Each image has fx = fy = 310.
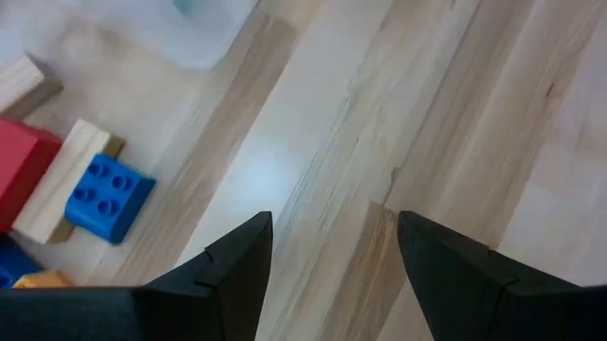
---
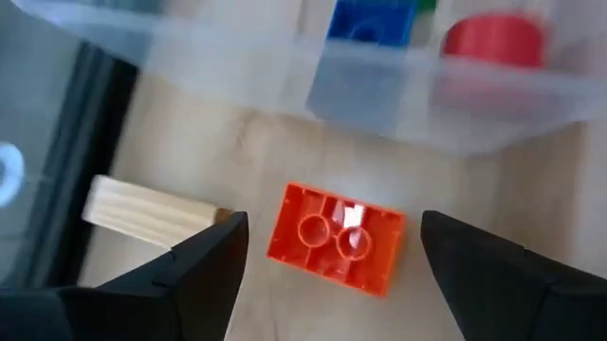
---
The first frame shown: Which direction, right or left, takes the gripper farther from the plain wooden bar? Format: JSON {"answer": "right"}
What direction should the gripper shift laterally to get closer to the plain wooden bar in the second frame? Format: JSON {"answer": "left"}
